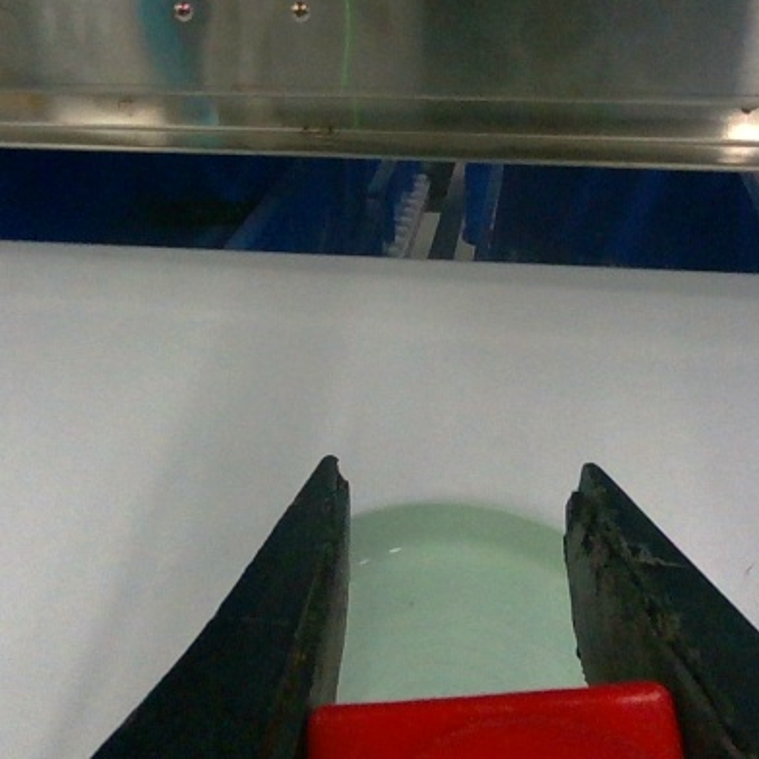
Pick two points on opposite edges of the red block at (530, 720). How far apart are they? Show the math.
Physical span ≈ 3.3 cm
Endpoints: (312, 720), (676, 720)
Apparent span = 676 - 312 = 364 px
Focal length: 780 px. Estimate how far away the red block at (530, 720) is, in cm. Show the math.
Depth = focal length · physical span / apparent span = 780 · 3.3 / 364 = 7.1 cm
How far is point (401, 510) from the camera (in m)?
0.318
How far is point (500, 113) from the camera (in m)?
0.379
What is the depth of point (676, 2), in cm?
32.7
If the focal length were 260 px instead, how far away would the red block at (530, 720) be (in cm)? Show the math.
Depth = focal length · physical span / apparent span = 260 · 3.3 / 364 = 2.4 cm
